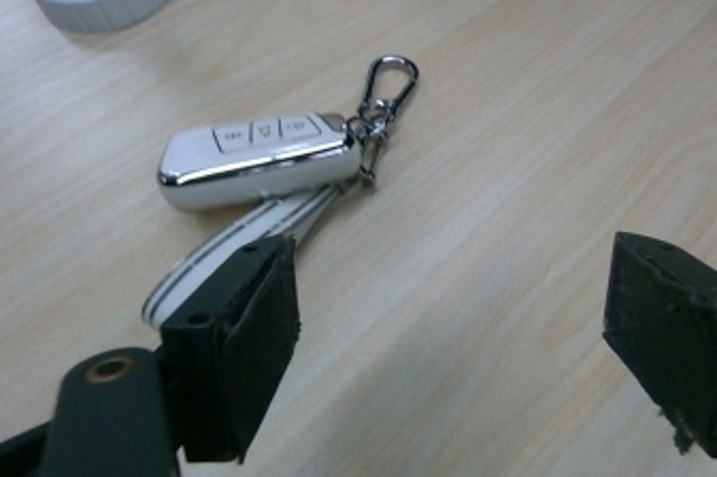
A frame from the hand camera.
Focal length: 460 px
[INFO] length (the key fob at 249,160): 6.6 cm
